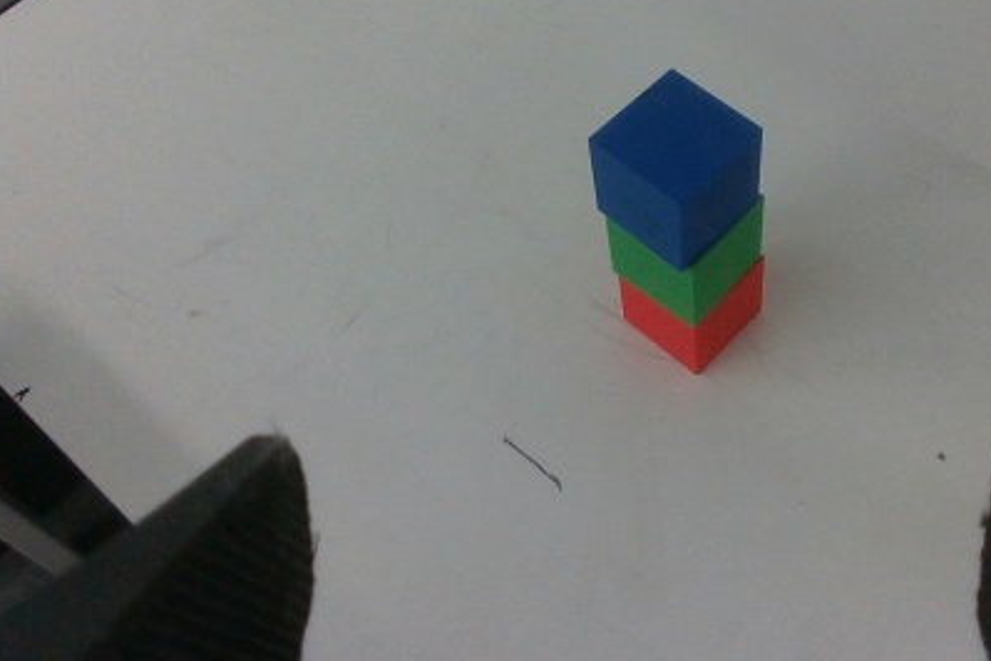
Give me the width of the blue cube located at 674,152, please. Report lengths in millimetres. Number only.
Answer:
71
Checking: how far is the blue cube located at 674,152 from my camera right now? Report lengths in millimetres. Number only.
Answer:
438
How far is it from the green cube located at 684,289 over to the blue cube located at 674,152? Report lengths in millimetres. Number only.
Answer:
72
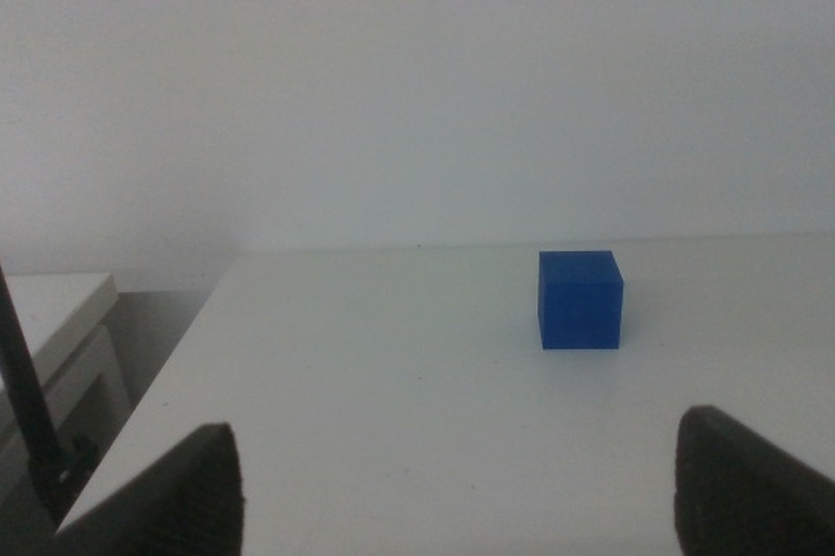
Checking: how far is the blue cube from my camera right now? Report lengths in millimetres. Number only.
Answer:
472
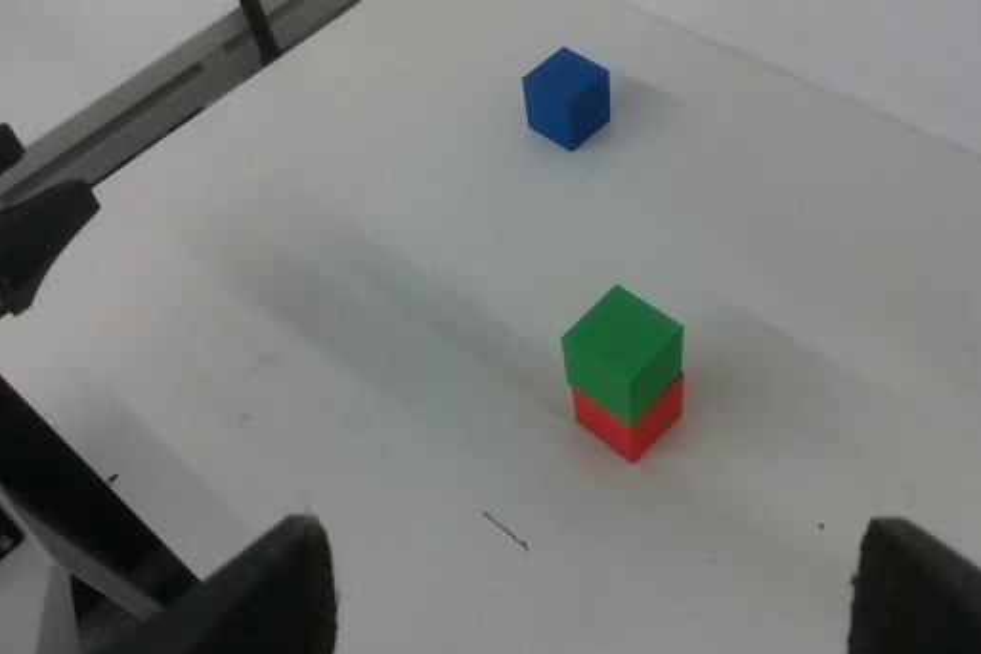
Checking: how far is the green cube located at 622,343 from my camera right now? Report lengths in millimetres. Number only.
Answer:
475
